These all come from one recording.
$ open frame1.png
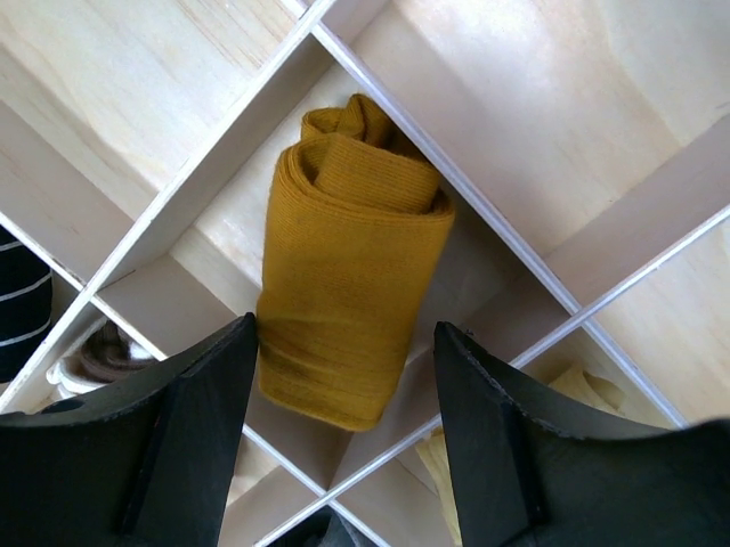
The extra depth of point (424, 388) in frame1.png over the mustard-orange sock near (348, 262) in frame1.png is 4 centimeters.
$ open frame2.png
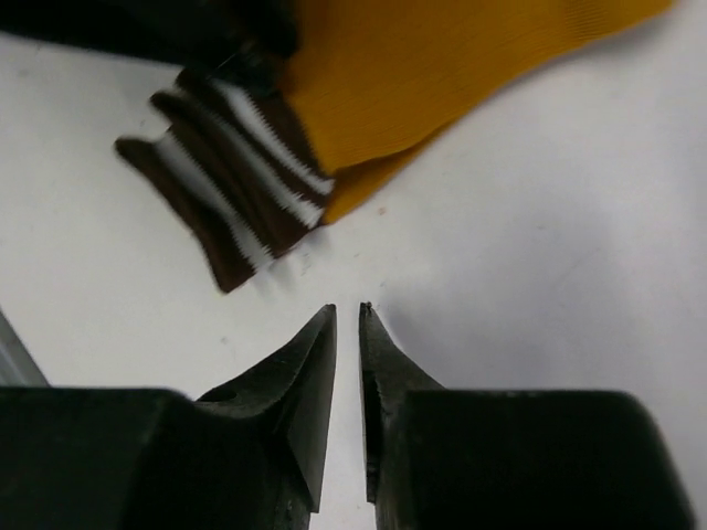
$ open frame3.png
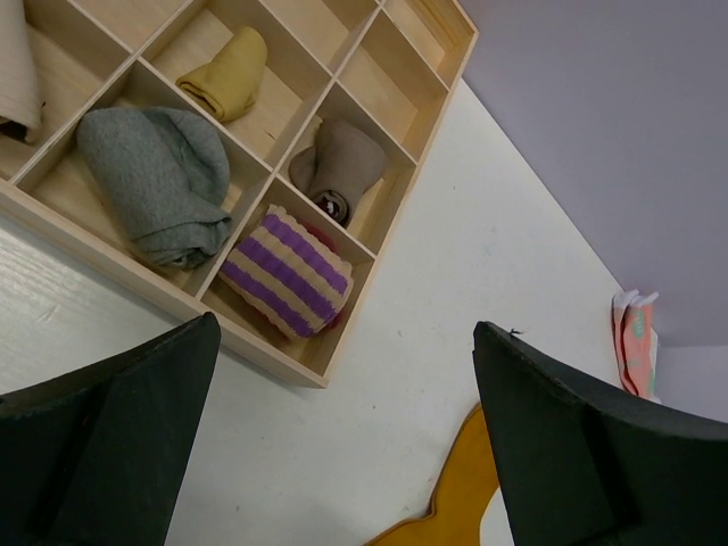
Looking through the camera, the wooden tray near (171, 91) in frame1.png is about 16 centimeters away.
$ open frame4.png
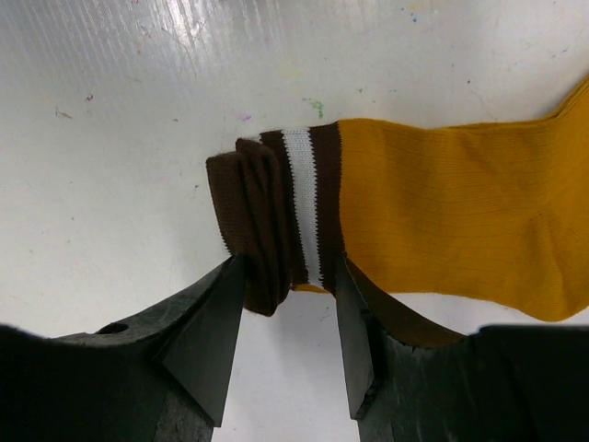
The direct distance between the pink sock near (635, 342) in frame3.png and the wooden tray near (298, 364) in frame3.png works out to 67 centimeters.
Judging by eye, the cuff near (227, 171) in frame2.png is 17 centimeters from the camera.
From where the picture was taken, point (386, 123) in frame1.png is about 13 centimeters away.
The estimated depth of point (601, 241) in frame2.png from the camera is 14 centimeters.
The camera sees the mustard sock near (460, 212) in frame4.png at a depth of 16 centimeters.
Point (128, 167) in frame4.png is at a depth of 16 centimeters.
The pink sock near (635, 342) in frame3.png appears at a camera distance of 75 centimeters.
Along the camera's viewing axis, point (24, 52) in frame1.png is 16 centimeters out.
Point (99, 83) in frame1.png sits 16 centimeters from the camera.
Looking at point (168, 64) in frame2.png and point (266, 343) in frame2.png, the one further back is point (266, 343) in frame2.png.
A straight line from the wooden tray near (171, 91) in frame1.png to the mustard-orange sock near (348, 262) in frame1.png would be 10 centimeters long.
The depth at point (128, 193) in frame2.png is 20 centimeters.
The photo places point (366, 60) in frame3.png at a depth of 46 centimeters.
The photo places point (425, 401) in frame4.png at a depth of 5 centimeters.
